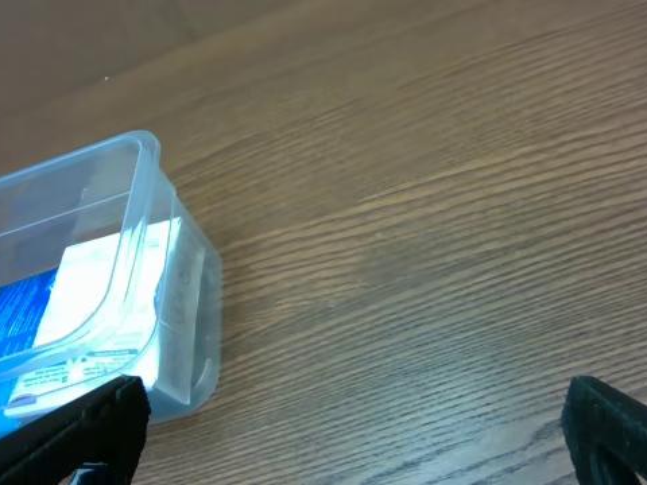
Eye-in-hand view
Sideways distance, fingertips to the container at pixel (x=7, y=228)?
(1) left: 0.213 m (2) right: 0.213 m
Answer: 1
I need the approach-axis distance from the fingertips to the container.
(1) 0.174 m (2) 0.504 m (3) 0.296 m (4) 0.103 m
Answer: 1
